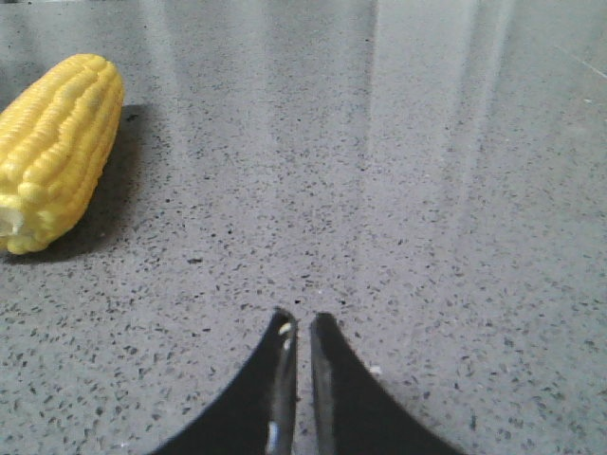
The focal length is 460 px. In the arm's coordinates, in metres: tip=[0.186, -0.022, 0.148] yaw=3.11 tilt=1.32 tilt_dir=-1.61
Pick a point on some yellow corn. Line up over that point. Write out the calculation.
Yellow corn: at (58, 128)
Where the gripper would land: (311, 394)
Offset right in the image ≈ -0.105 m
Offset up in the image ≈ 0.112 m
Image right, in the arm's axes = (cos(yaw), sin(yaw)) = (cos(3.11), sin(3.11)) = (-1.000, 0.032)
Image up, in the arm's axes = (-sin(yaw), cos(yaw)) = (-0.032, -1.000)
Move = offset right × image right + offset up × image up = -0.105 × (-1.000, 0.032) + 0.112 × (-0.032, -1.000) = (0.101, -0.115) m
Goal = tip + move = (0.186, -0.022) + (0.101, -0.115) = (0.287, -0.137) m
Length of the move = √(0.101² + (-0.115)²) = 0.153 m
Lined up to begin with (within 0.02 m)? 0.153 ≥ 0.02, so no
